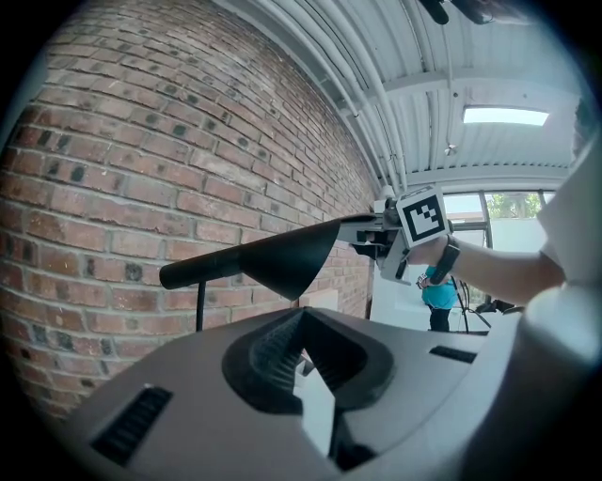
Find the distance between the point at (252, 216) and the camera.
(a) 1083 mm
(b) 256 mm
(c) 670 mm
(d) 414 mm
-> (d) 414 mm
what is distance of the point at (277, 315) to the camera
(a) 190 mm
(b) 94 mm
-> (b) 94 mm
I want the one farther from the camera, the point at (186, 146) or the point at (225, 151).
(a) the point at (225, 151)
(b) the point at (186, 146)
-> (a) the point at (225, 151)
